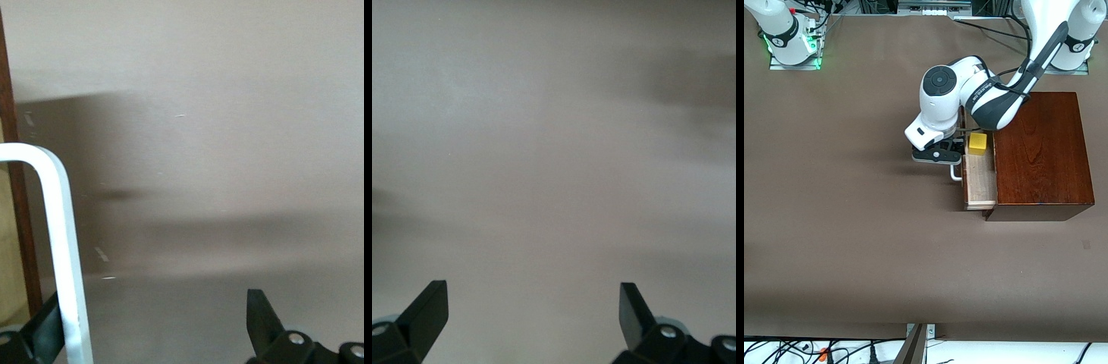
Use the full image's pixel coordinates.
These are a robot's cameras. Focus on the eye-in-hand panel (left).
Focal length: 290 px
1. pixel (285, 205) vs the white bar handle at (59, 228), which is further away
pixel (285, 205)
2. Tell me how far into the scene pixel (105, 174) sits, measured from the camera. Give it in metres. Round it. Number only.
0.27
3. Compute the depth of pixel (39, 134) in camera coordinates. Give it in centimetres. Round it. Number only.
27
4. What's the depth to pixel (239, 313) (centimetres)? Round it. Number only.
28
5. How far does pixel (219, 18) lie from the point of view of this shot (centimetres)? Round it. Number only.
26
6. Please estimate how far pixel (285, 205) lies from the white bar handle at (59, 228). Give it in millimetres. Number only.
209
